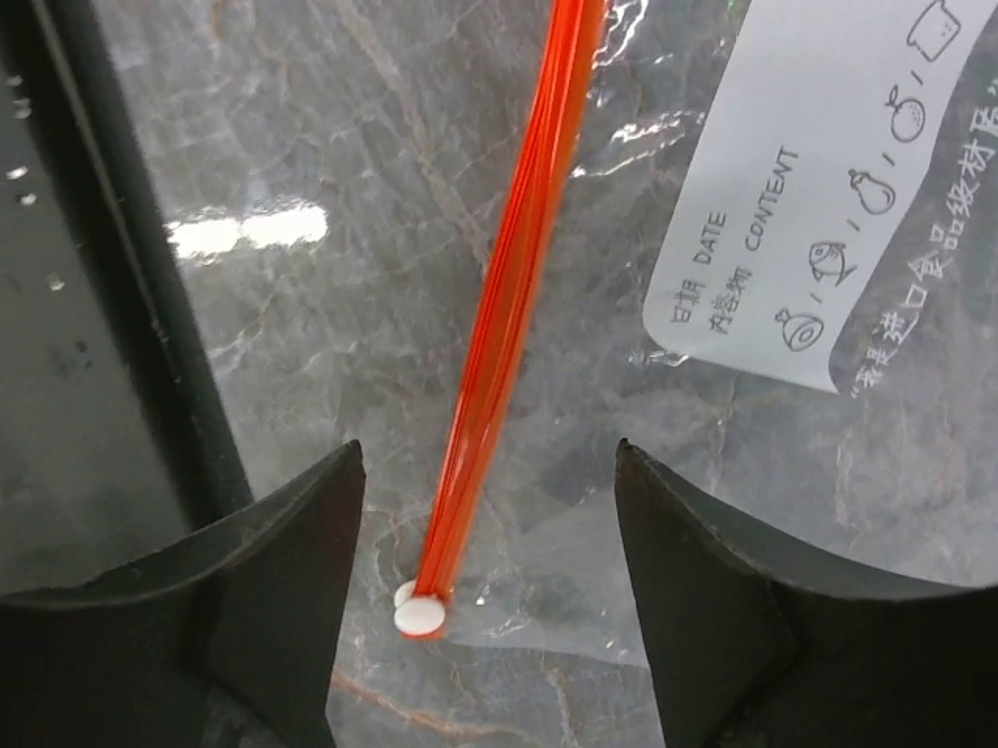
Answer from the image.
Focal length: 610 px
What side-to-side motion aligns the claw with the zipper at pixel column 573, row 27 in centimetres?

right 1.8cm

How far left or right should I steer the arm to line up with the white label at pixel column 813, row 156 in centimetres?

right 7.7cm

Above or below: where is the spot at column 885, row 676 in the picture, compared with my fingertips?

below

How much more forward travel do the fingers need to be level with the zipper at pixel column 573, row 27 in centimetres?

~5.7cm

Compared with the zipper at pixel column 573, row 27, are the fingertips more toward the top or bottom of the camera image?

bottom

